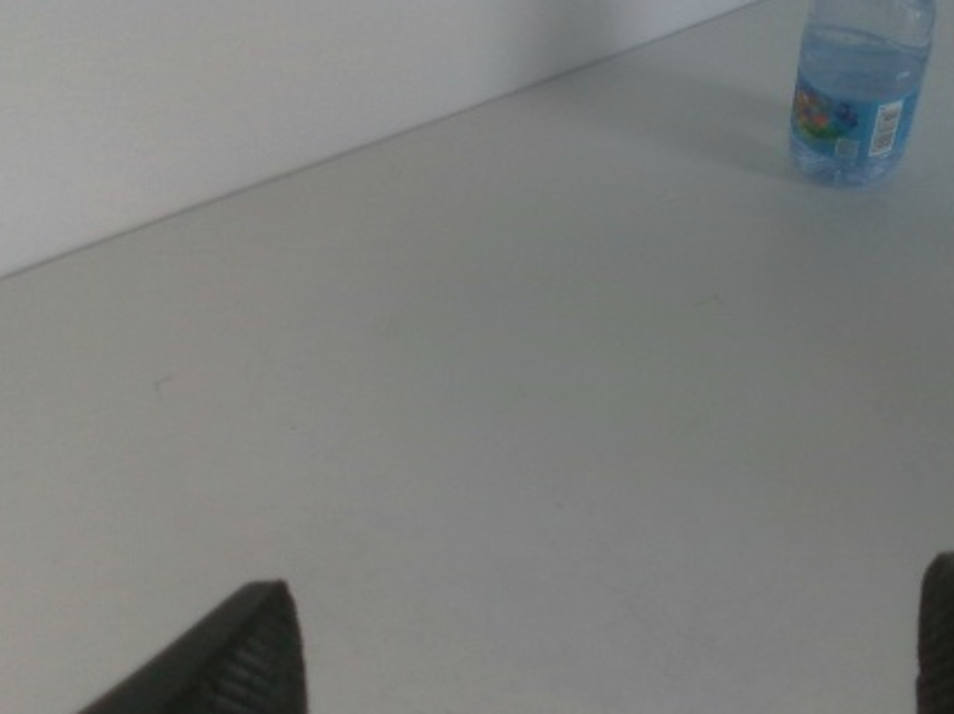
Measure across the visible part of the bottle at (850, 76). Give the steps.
True size ~ 6.3 cm
Endpoints: (799, 68), (918, 87)
Size in the image = sqrt((918 - 799)**2 + (87 - 68)**2) = 121 px
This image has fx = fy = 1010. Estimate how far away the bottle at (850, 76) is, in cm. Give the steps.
Distance = focal length * true size / size in the image = 1010 * 6.3 / 121 = 52.6 cm
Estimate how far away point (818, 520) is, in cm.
44.3
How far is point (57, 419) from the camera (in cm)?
50.1
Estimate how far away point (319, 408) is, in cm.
49.7
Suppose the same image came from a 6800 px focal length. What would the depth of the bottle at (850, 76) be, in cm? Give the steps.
Distance = focal length * true size / size in the image = 6800 * 6.3 / 121 = 354.0 cm
